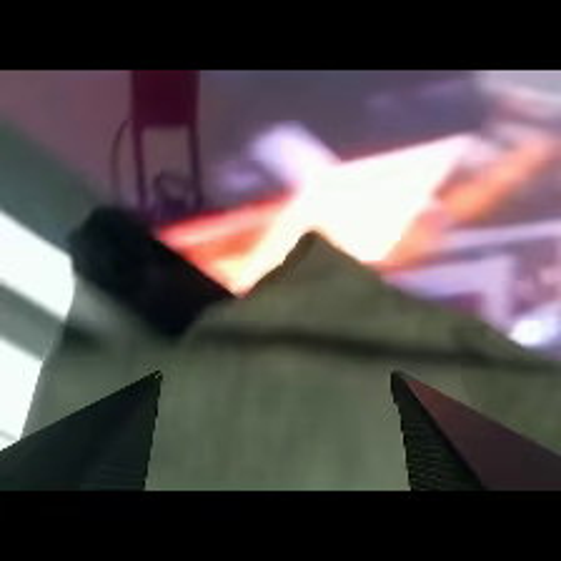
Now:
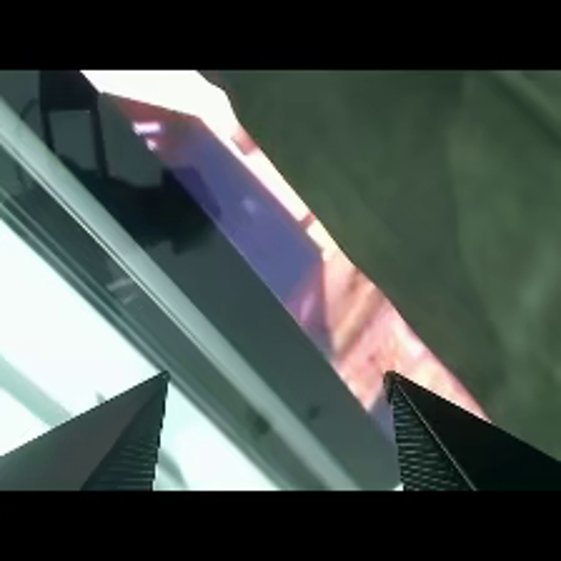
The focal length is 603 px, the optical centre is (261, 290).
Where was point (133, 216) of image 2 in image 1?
[121, 287]
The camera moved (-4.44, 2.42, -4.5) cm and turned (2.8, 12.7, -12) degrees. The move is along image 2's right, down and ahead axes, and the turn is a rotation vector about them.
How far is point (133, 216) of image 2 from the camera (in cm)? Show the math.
In image 1: (121, 287)
Lens distortion: small
With the camera's turn undone = (121, 287) rotated by (-2.8, -12.7, 12) degrees = (-28, 271)
Parallax in x = -28 − 133 = -161 px
Pixels from centre = -28 − 261 = -289 px
Depth = (focal length × move right − pixels from centre × move ahead) ÷ parallax = (603 × (-4.44) − (-289) × (-4.5)) ÷ (-161) = (-2677.32 − 1300.5) ÷ (-161) = -3977.82 ÷ (-161) = 24.7 cm
